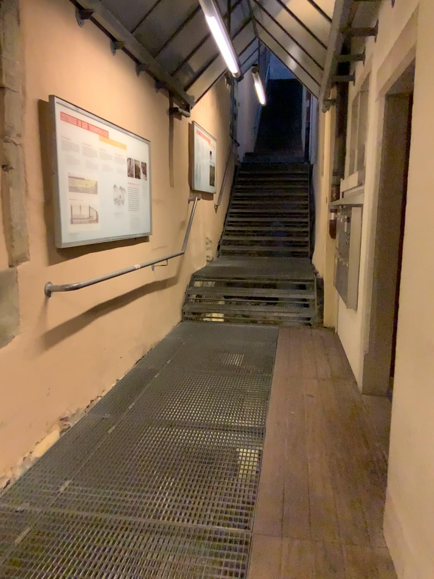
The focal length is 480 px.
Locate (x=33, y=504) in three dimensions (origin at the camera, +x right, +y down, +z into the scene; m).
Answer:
(-0.83, 1.01, 2.18)

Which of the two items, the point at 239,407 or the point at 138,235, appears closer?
the point at 239,407

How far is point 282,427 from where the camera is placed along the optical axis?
2.99 m

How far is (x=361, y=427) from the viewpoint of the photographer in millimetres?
2988

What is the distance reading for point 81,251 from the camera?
3.25 m

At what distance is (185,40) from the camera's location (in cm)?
411

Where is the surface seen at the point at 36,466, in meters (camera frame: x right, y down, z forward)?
(-0.93, 0.95, 2.48)

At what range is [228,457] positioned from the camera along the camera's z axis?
262 cm

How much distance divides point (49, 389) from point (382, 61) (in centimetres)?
284

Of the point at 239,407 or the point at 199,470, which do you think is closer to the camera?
the point at 199,470

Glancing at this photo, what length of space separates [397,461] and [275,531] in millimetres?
637

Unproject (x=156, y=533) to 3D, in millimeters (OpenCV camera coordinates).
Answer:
(-251, 1044, 1994)

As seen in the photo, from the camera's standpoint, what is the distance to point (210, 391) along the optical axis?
359cm

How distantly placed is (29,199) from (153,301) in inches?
89.5

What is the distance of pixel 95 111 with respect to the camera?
11.3ft

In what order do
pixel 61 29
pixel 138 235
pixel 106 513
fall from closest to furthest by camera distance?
pixel 106 513
pixel 61 29
pixel 138 235

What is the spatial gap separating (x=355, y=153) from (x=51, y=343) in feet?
9.20

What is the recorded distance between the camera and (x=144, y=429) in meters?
2.93

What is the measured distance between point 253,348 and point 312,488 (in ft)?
7.80

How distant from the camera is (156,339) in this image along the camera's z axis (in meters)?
4.89

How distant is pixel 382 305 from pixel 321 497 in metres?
1.62

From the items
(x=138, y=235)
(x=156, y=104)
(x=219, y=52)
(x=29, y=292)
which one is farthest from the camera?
(x=156, y=104)
